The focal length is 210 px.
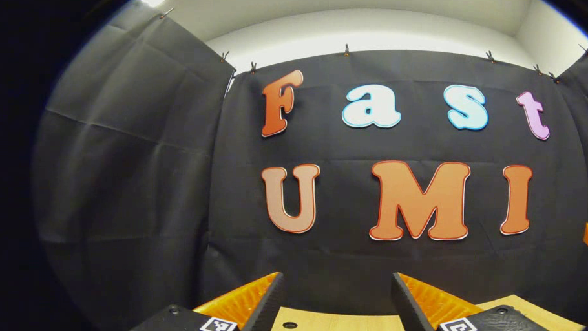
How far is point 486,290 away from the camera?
0.301 meters

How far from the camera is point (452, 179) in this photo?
0.498m

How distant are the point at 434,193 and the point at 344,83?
0.595 metres

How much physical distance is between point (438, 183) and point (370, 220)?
0.861 feet

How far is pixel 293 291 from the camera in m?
0.675

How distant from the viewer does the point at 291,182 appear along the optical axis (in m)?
0.778

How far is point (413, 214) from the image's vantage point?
541mm

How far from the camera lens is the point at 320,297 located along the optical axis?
2.071 feet

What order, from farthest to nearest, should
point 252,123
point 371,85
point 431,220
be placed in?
point 252,123 > point 371,85 > point 431,220

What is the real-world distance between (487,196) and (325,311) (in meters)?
0.758

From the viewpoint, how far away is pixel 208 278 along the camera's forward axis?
0.787 metres

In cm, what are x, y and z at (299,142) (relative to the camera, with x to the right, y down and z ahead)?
(1.9, -10.1, 79.6)

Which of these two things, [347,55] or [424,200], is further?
[347,55]

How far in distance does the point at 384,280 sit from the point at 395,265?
0.074m

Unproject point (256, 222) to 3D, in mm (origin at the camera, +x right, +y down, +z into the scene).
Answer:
(-159, 257, 806)

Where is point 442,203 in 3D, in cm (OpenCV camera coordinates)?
(44.6, 12.5, 49.6)

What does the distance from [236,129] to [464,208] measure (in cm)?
99.2

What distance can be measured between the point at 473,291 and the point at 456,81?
88.7 centimetres

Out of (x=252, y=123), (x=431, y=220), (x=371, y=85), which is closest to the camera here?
(x=431, y=220)

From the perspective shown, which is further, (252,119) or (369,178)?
(252,119)

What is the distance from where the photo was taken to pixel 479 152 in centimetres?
46.8

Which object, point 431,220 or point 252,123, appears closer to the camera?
point 431,220

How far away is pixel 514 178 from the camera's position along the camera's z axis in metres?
0.362
